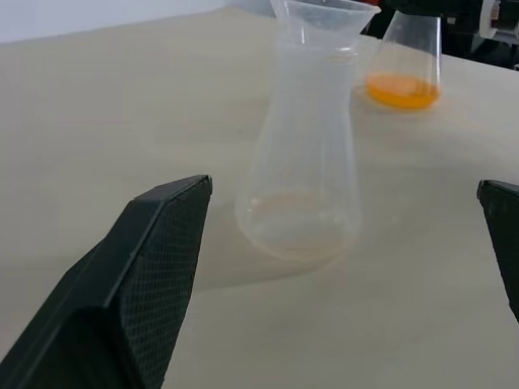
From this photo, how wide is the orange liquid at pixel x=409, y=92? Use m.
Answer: 0.036 meters.
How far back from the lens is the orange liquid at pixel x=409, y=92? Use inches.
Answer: 17.1 inches.
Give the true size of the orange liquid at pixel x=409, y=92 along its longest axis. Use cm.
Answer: 8.1 centimeters.
